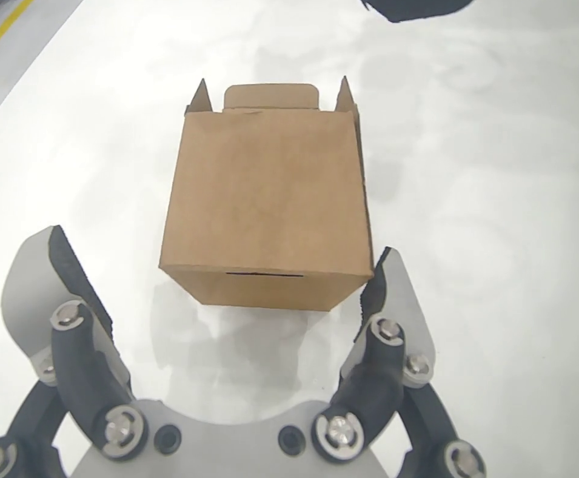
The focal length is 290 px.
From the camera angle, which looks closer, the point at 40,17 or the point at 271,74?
the point at 271,74

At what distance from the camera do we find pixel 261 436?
0.058 metres

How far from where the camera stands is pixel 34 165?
0.210 metres

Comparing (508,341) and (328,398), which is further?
(508,341)

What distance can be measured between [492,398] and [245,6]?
392mm

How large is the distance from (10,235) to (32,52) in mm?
1713

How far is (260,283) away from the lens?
12.9 cm

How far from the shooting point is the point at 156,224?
0.199 metres

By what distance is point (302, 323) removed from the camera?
0.596 ft

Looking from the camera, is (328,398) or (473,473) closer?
(473,473)

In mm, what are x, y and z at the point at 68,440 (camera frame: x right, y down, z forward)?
(-125, 116, 141)

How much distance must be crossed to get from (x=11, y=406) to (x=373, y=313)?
0.216m

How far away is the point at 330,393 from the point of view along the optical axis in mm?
169

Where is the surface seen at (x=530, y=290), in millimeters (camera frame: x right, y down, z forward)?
(151, 32, 203)

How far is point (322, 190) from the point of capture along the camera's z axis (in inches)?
4.65

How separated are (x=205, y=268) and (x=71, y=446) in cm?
14.2

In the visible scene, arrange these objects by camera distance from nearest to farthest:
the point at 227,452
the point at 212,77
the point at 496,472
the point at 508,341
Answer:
the point at 227,452
the point at 496,472
the point at 508,341
the point at 212,77

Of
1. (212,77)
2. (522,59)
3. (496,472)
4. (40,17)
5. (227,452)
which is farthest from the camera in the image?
(40,17)

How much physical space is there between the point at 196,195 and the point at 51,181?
18.5 cm

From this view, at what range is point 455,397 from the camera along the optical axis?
0.576ft

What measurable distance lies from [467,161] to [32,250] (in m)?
0.274

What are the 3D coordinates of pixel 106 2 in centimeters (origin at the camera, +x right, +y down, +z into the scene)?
(-21.6, -28.8, 29.8)

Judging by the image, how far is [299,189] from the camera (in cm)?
11.7
